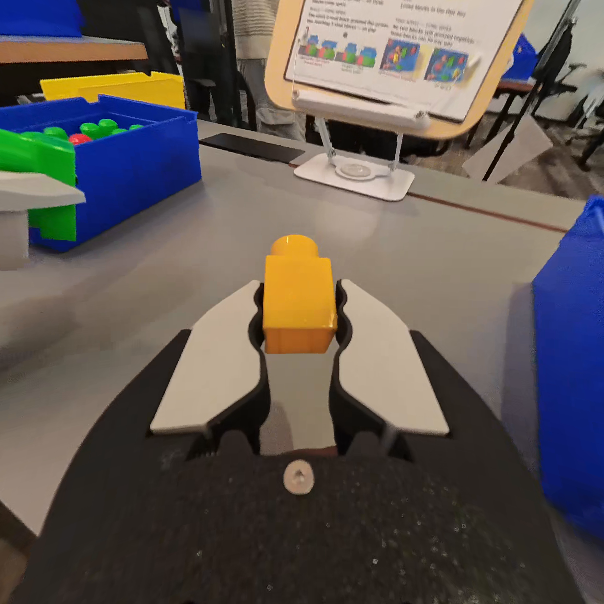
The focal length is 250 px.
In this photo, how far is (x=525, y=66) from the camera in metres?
1.57

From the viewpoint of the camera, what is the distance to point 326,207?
0.43 metres

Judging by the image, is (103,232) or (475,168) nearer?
(103,232)

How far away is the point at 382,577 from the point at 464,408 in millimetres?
44

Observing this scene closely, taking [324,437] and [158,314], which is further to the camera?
[158,314]

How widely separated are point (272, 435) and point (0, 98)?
90.9cm

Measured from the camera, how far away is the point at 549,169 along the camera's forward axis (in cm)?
288.8

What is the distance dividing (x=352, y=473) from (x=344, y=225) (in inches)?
14.88

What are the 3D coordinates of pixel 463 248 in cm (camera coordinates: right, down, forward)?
(23.3, -7.7, 36.6)

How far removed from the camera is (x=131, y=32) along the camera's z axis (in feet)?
4.36

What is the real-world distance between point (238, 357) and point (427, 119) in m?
0.43

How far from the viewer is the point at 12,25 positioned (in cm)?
61.0

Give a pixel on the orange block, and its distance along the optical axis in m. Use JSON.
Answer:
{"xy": [299, 304], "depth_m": 0.108}

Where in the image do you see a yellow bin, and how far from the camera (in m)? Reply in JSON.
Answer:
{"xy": [131, 88], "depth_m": 0.557}

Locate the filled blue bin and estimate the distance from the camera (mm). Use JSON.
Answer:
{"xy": [137, 170], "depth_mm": 350}

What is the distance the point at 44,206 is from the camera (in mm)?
159

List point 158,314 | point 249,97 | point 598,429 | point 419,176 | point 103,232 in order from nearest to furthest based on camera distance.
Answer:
point 598,429, point 158,314, point 103,232, point 419,176, point 249,97

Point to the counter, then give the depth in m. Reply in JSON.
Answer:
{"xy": [425, 248], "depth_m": 0.361}

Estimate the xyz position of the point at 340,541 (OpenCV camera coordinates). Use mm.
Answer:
(6, 39, 41)

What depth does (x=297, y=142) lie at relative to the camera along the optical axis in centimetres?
66.7

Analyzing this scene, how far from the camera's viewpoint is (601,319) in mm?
171
